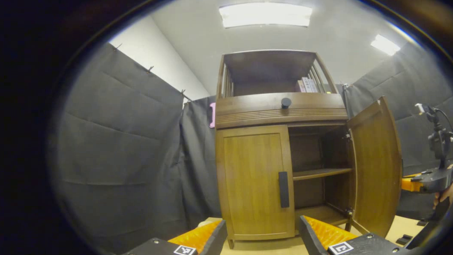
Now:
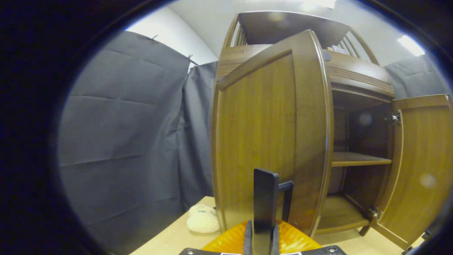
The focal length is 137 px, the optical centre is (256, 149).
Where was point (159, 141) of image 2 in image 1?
[164, 171]
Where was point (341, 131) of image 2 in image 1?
[315, 151]
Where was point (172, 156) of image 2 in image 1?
[176, 184]
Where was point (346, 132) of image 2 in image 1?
[319, 152]
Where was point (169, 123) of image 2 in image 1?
[171, 157]
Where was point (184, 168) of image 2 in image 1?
[187, 195]
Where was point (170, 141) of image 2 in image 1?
[173, 172]
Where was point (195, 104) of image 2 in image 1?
[192, 139]
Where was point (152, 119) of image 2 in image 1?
[157, 153]
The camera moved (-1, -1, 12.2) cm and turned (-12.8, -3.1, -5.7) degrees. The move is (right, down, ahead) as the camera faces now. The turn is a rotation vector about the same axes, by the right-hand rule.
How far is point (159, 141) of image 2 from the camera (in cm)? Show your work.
Match in image 1: (164, 171)
Lens distortion: too large to triangulate
Depth ≈ 53.4 cm
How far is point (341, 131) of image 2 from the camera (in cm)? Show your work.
Match in image 1: (315, 151)
Lens distortion: too large to triangulate
Depth ≈ 40.7 cm
